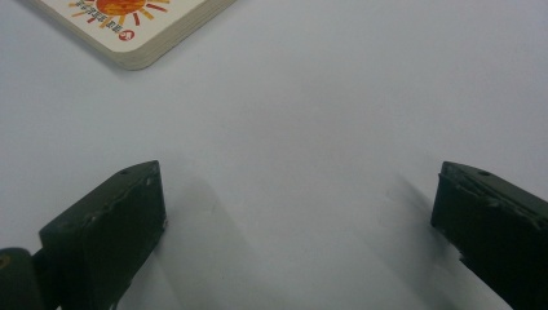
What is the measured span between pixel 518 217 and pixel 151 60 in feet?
0.47

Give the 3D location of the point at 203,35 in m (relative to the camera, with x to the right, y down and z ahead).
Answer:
(-0.035, -0.061, 0.142)

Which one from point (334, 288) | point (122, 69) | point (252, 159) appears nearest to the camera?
point (334, 288)

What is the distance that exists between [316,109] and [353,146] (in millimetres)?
23

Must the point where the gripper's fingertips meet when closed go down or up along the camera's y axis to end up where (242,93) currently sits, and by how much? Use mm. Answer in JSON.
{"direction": "up", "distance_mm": 36}

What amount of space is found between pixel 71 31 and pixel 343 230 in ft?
0.52

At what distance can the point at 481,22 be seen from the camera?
0.15 metres

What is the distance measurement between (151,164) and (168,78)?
0.06 m

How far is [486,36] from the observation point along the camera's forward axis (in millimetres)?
143

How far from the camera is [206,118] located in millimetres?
119

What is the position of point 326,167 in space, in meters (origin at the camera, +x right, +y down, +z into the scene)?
(0.021, 0.005, 0.109)

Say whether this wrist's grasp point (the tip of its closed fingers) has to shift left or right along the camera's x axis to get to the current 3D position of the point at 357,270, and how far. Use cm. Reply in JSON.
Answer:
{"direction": "right", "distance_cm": 1.9}

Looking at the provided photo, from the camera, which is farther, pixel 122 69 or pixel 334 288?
pixel 122 69

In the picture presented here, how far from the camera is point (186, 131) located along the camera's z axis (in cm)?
11.6

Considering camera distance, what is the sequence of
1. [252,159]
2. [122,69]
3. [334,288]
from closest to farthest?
1. [334,288]
2. [252,159]
3. [122,69]

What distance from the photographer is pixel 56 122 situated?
0.388ft

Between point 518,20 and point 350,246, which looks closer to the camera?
point 350,246

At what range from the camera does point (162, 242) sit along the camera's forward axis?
0.316 ft

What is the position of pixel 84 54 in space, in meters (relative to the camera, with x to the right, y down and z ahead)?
(-0.092, -0.049, 0.136)

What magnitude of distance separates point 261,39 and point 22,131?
0.11 metres

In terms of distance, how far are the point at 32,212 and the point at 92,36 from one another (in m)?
0.08

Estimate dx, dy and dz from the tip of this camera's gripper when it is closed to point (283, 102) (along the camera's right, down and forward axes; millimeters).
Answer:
(-4, -31, 11)

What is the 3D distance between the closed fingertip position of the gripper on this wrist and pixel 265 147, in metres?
0.02

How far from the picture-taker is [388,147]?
0.372 feet

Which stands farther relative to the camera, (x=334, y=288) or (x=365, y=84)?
(x=365, y=84)

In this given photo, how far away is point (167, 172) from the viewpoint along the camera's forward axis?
0.355 feet

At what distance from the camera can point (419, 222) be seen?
0.328 feet
